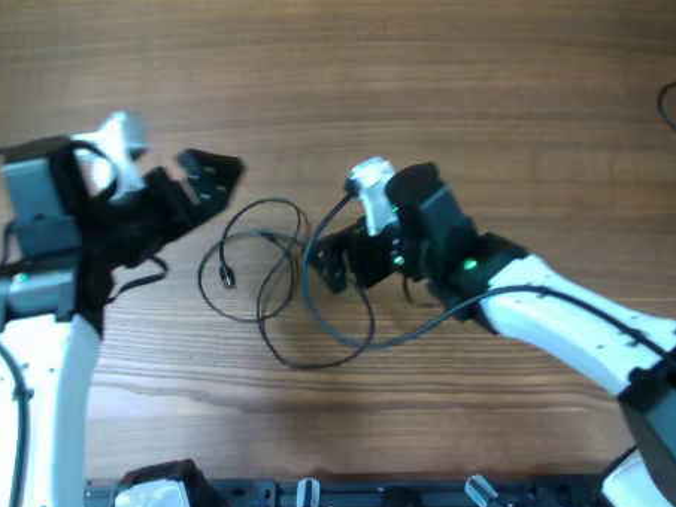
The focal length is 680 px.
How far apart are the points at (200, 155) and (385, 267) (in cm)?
23.2
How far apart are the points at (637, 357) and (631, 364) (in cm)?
0.7
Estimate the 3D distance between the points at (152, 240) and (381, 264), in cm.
24.4
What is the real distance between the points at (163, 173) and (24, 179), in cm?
12.8
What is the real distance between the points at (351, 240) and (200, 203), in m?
0.169
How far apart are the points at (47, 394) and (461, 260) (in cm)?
38.2
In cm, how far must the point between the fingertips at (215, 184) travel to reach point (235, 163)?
5.4
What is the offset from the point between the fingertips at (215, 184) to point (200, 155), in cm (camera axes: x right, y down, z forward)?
0.6, -1.8, -8.9
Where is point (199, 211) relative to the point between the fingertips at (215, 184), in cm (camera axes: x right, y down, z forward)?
0.4, 3.4, -8.7
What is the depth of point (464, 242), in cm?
66.1
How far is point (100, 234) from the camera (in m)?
0.588
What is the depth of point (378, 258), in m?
0.746
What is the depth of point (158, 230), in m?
0.636
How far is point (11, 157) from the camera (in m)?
0.534
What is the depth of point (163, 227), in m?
0.641
